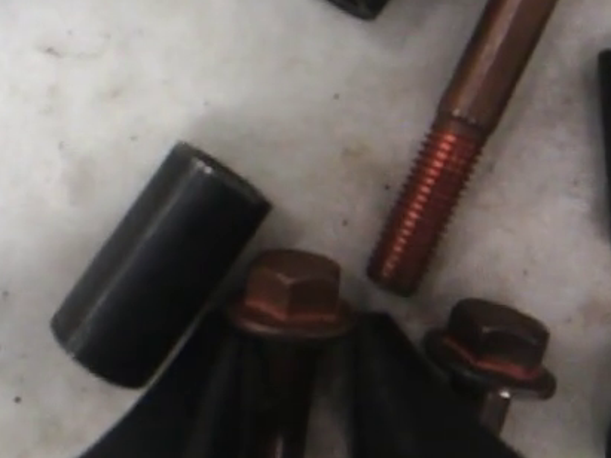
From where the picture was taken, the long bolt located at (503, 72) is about 10.8cm away.
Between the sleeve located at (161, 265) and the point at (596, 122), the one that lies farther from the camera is the point at (596, 122).
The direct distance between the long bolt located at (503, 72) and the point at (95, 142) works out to 6.2cm.
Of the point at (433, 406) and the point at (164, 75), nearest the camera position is the point at (433, 406).
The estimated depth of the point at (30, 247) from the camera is 11.3cm.
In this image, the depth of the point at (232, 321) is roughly 10.5cm.
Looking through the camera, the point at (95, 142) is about 11.1cm away.
